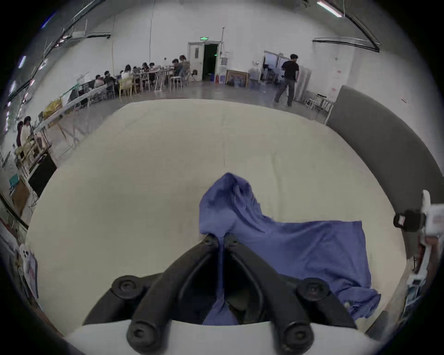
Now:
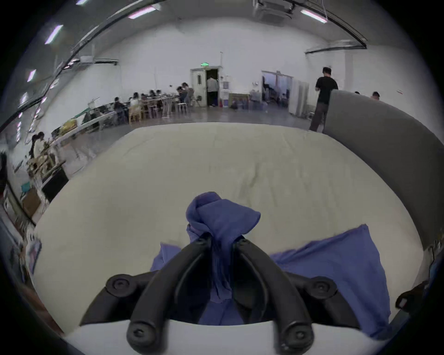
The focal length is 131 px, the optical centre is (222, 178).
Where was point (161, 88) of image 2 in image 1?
[155, 61]
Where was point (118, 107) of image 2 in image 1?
[108, 81]
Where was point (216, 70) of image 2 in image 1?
[215, 45]
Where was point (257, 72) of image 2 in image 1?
[259, 52]
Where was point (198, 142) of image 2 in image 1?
[202, 124]
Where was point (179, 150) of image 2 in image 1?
[182, 134]
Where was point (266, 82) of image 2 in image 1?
[266, 63]
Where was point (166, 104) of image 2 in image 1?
[159, 77]
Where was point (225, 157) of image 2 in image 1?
[236, 148]
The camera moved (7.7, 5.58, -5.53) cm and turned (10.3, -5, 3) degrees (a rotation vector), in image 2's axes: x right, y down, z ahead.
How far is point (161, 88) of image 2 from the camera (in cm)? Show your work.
In image 1: (155, 61)
Lens distortion: too large to triangulate
Depth ≈ 552.1 cm
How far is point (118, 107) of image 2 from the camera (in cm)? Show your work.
In image 1: (108, 81)
Lens distortion: too large to triangulate
Depth ≈ 359.7 cm
